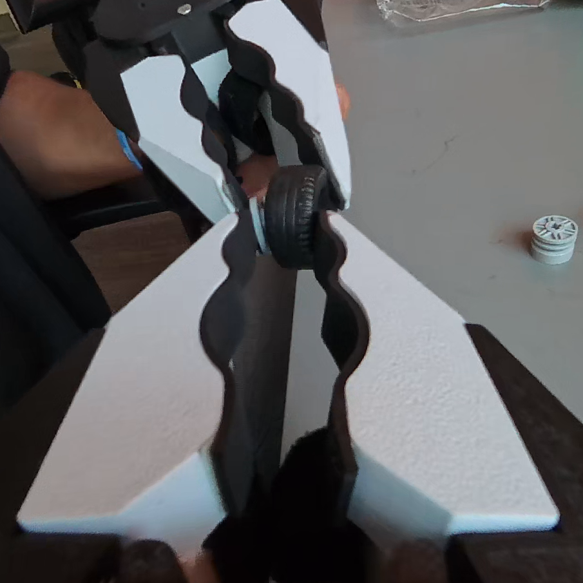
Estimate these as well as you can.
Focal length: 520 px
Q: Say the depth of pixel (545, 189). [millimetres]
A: 266 millimetres
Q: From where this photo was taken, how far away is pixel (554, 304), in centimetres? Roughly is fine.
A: 22 centimetres
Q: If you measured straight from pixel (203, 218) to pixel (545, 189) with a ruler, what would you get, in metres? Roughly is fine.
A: 0.19 metres
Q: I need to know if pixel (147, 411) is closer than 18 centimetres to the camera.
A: yes
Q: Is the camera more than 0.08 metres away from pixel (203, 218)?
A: yes
